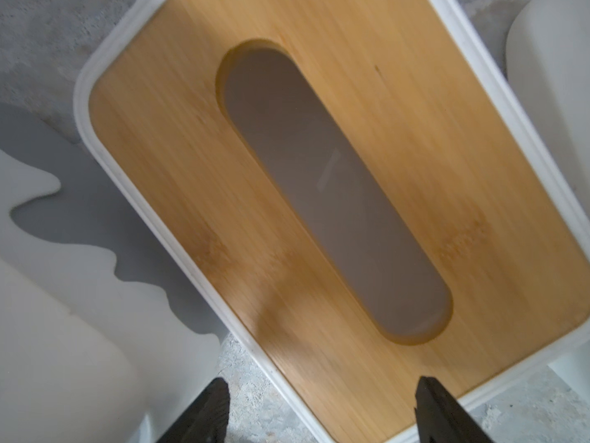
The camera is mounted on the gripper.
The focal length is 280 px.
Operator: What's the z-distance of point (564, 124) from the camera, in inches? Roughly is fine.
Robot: It's roughly 4 in from the lens.
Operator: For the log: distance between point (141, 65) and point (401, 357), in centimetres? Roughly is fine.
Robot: About 14 cm.
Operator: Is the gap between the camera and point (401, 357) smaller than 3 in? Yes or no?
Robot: no
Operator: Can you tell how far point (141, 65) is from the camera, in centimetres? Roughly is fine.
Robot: 11 cm, roughly.
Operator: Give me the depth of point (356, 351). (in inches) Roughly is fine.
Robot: Point (356, 351) sits about 4 in away.
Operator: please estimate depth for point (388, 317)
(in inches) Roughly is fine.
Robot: Looks like 4 in.
